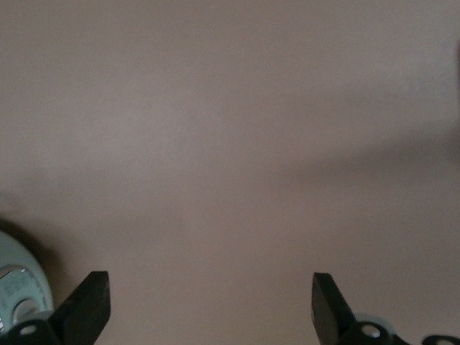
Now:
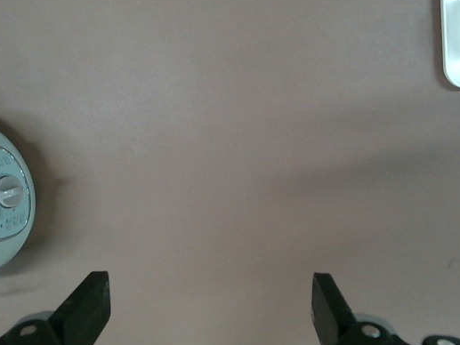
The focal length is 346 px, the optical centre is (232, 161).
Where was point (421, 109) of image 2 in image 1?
[454, 220]
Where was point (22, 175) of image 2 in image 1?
[40, 292]
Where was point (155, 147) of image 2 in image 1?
[173, 255]
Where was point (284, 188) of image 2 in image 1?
[307, 299]
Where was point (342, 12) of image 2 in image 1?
[367, 121]
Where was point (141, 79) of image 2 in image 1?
[158, 189]
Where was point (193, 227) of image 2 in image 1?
[212, 335]
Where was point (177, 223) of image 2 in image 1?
[196, 331]
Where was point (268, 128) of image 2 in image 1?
[289, 238]
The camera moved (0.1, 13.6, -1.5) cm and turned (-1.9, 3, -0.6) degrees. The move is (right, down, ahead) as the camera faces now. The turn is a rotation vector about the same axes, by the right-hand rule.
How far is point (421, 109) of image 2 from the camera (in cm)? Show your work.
Same point in image 1: (454, 220)
Lens distortion: small
Without the rotation = (454, 220) rotated by (1.9, -3, 0.6) degrees = (428, 209)
Disparity in y = 209 − 109 = 100 px
Pixels from centre = 209 − 161 = 48 px
Depth = (focal length × move down − pixels from centre × move ahead) ÷ disparity = (346 × 13.6 − 48 × (-1.5)) ÷ 100 = (4705.6 − (-72)) ÷ 100 = 4777.6 ÷ 100 = 47.8 cm
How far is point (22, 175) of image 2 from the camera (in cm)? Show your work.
Same point in image 1: (40, 292)
Lens distortion: small
Without the rotation = (40, 292) rotated by (1.9, -3, 0.6) degrees = (17, 281)
Disparity in y = 281 − 175 = 106 px
Pixels from centre = 281 − 161 = 120 px
Depth = (focal length × move down − pixels from centre × move ahead) ÷ disparity = (346 × 13.6 − 120 × (-1.5)) ÷ 106 = (4705.6 − (-180)) ÷ 106 = 4885.6 ÷ 106 = 46.1 cm
